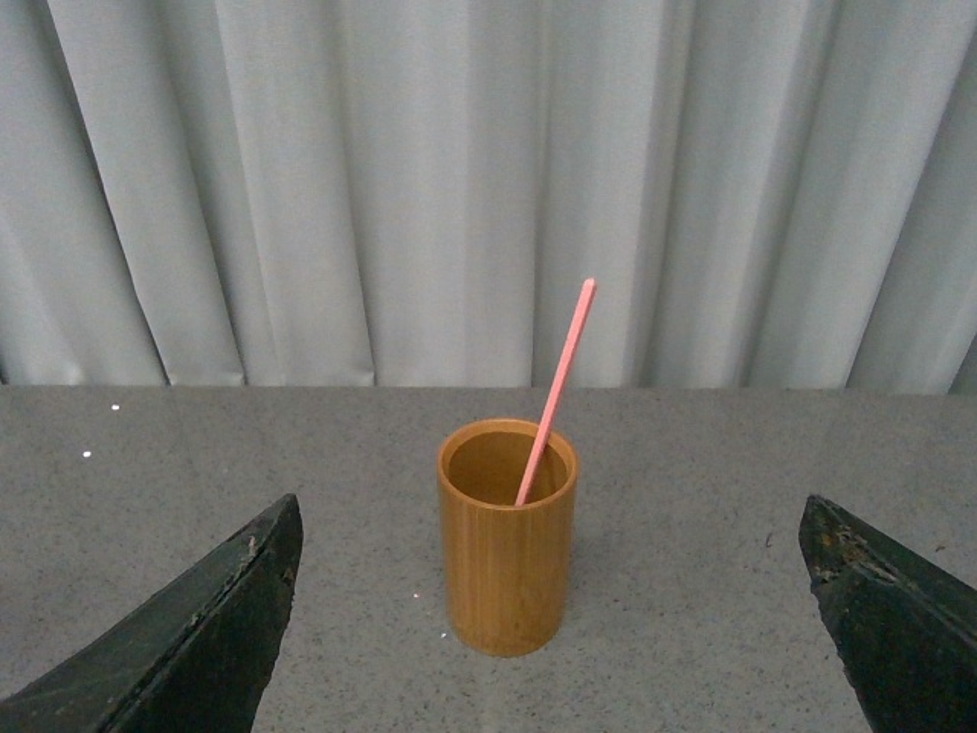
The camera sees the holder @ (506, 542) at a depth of 13.1 in.
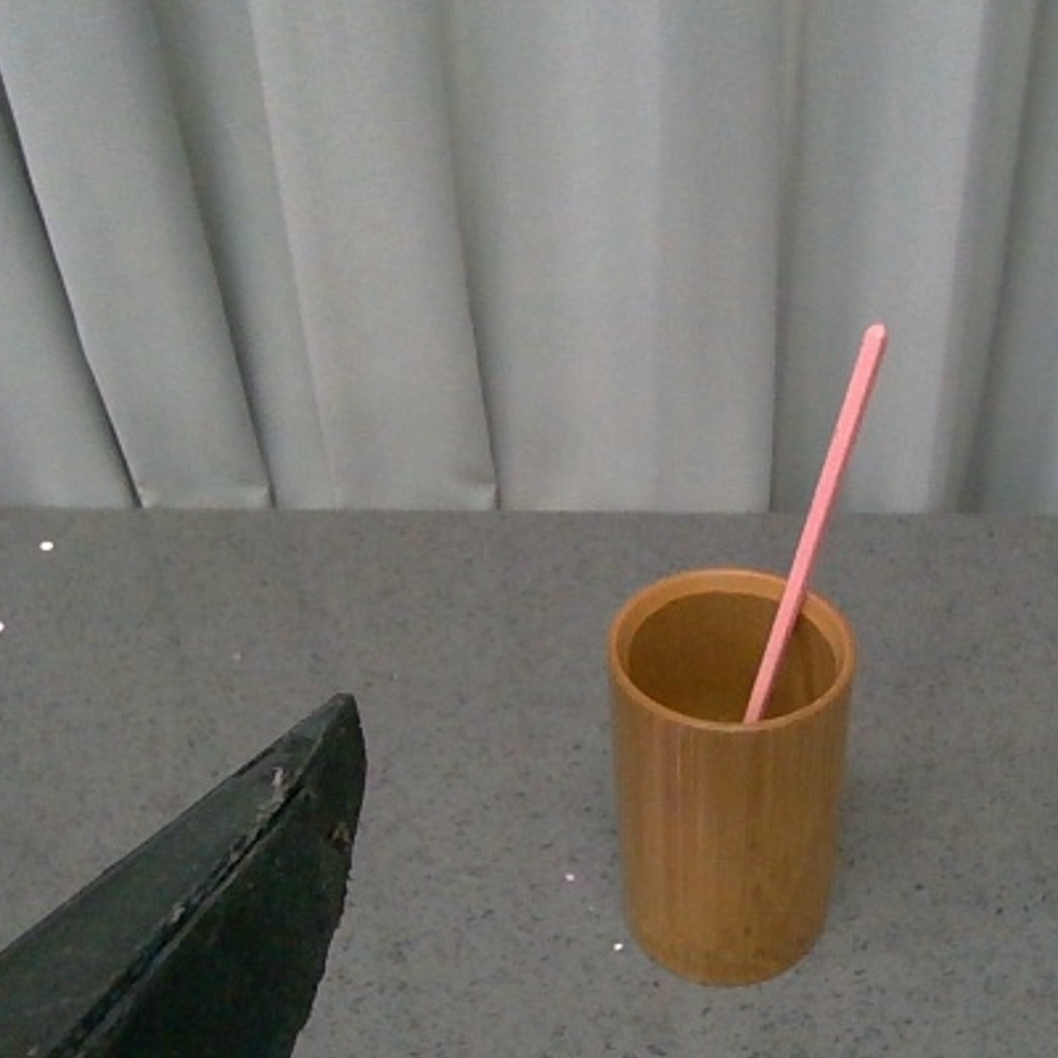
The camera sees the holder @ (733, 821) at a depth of 13.3 in.
